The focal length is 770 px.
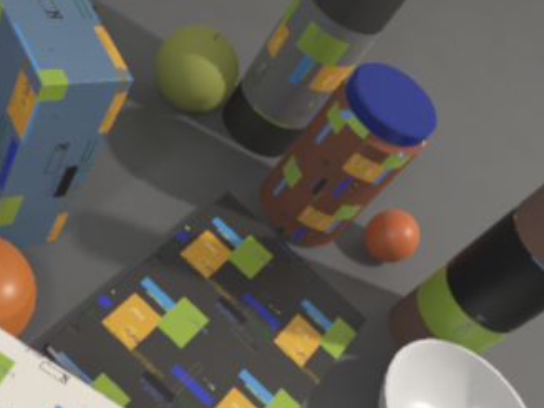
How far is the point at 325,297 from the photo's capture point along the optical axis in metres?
0.662

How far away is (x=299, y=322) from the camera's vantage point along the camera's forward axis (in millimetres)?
629

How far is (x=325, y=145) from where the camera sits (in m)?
0.636

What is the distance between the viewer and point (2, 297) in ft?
1.451

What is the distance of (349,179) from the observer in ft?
2.101

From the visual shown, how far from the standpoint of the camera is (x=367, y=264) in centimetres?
73.3
